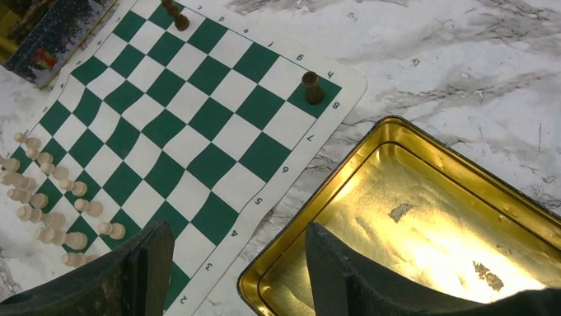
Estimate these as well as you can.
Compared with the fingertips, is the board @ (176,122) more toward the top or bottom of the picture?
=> top
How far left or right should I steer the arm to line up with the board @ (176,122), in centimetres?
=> 7.1 centimetres left
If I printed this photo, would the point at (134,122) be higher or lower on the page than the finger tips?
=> higher
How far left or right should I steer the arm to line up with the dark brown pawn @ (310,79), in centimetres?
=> 5.7 centimetres right
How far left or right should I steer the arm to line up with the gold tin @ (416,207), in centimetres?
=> 13.4 centimetres right
